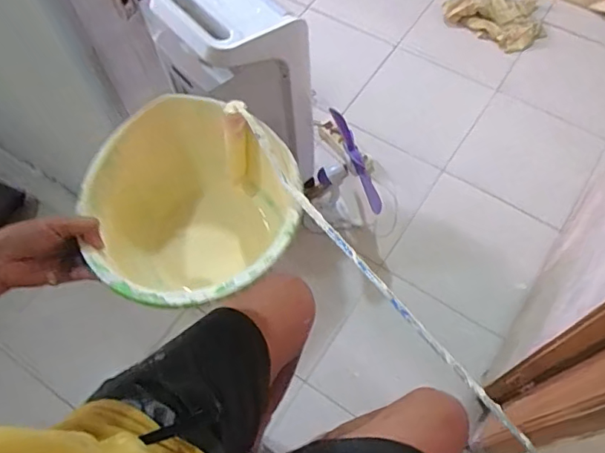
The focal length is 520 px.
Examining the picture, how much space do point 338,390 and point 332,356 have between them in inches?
3.82

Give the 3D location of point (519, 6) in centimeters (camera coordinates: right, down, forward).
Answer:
(81.2, -82.5, 194.8)

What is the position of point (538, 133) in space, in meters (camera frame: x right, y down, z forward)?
(0.813, -0.320, 1.791)

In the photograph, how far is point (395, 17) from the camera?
2.277 meters

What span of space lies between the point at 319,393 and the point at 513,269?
0.726 m

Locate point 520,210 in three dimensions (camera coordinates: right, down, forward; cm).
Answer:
(67.5, -5.1, 161.5)

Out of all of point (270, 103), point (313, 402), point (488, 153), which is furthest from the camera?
point (488, 153)

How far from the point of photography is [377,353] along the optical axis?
142.7cm

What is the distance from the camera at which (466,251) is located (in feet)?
5.341

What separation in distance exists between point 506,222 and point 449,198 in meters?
0.191

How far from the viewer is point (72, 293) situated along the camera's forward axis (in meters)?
0.926

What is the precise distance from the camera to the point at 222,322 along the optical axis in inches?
26.79

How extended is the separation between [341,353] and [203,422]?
915 millimetres

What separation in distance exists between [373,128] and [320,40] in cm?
39.1

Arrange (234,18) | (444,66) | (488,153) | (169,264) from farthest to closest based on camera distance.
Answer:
1. (444,66)
2. (488,153)
3. (234,18)
4. (169,264)

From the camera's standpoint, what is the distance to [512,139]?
5.767 feet

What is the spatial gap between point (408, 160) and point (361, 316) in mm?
528

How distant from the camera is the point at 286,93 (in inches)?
46.41

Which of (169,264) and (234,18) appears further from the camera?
(234,18)

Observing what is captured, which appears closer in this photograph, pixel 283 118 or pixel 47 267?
pixel 47 267

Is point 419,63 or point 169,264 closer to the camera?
point 169,264

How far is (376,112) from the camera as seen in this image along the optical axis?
178.1 centimetres

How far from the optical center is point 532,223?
160.1cm
